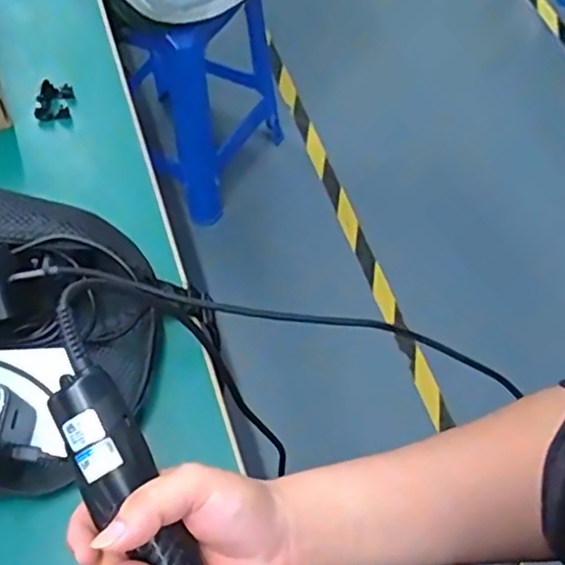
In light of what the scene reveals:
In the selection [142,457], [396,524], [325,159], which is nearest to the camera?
[142,457]

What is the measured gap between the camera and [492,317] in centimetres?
142.9

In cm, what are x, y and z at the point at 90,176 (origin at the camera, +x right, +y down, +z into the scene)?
(-17.9, -9.5, 60.5)

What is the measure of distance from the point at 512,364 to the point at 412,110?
61.2 cm

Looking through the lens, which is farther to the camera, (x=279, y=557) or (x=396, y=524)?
(x=396, y=524)

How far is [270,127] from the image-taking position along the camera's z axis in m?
1.65

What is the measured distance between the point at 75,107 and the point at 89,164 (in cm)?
5.4

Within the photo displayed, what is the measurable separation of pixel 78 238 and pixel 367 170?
1.11 metres

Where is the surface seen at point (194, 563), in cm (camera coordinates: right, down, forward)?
(-4.7, 14.9, 32.1)

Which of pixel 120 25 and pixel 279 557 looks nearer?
pixel 279 557

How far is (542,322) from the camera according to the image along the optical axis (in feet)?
4.59

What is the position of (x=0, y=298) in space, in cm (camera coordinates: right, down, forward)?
(-18.1, 1.1, 40.3)

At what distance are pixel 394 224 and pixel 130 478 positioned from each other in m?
1.18

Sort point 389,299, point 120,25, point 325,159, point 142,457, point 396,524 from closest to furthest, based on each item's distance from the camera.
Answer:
point 142,457 < point 396,524 < point 120,25 < point 389,299 < point 325,159

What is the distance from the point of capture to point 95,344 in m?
0.45

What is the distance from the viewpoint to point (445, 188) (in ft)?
4.57

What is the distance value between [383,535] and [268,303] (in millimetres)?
1391

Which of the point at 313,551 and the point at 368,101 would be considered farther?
the point at 368,101

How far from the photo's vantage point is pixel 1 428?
1.232 ft

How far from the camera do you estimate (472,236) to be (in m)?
1.39

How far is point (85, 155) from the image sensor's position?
609 mm

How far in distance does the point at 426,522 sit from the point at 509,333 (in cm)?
111.3

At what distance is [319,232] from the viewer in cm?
173.7
